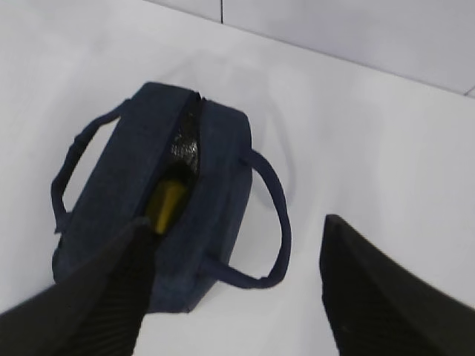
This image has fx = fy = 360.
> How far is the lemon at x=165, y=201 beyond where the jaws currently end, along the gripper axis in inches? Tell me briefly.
Still 10 inches.
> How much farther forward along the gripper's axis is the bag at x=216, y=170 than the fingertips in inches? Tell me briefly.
Still 8 inches.
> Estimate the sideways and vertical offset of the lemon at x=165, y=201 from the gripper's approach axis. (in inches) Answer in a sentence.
Go 3 inches to the left and 5 inches down.
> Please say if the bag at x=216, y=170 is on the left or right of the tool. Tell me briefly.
Going by the photo, left.
